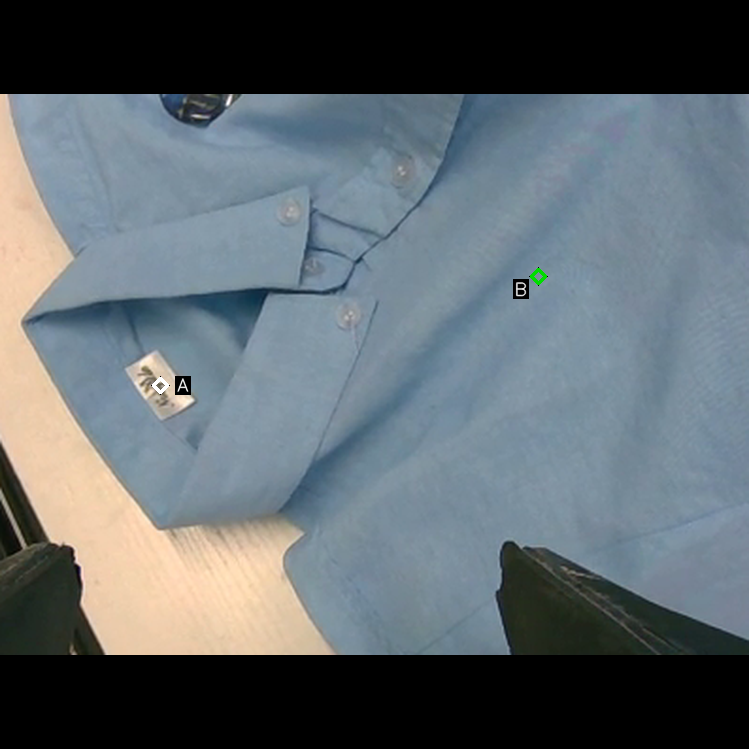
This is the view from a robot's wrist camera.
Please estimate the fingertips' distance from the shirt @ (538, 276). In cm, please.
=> 16.3
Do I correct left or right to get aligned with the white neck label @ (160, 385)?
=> left
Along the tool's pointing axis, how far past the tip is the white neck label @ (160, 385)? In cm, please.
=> 16.0
